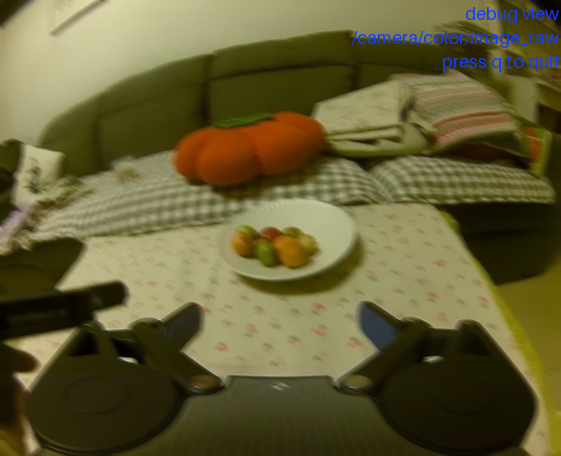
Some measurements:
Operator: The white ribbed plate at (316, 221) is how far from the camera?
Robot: 0.447m
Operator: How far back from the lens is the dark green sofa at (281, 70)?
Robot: 0.838m
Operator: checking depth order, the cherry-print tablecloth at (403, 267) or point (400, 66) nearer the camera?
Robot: the cherry-print tablecloth at (403, 267)
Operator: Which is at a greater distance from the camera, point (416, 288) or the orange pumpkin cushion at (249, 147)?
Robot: the orange pumpkin cushion at (249, 147)
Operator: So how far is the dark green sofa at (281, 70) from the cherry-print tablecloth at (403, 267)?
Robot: 0.861m
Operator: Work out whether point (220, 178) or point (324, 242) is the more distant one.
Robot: point (220, 178)
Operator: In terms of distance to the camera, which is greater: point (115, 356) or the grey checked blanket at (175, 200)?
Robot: the grey checked blanket at (175, 200)
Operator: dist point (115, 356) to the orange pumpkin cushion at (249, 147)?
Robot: 0.478m
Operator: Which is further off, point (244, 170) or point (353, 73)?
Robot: point (353, 73)
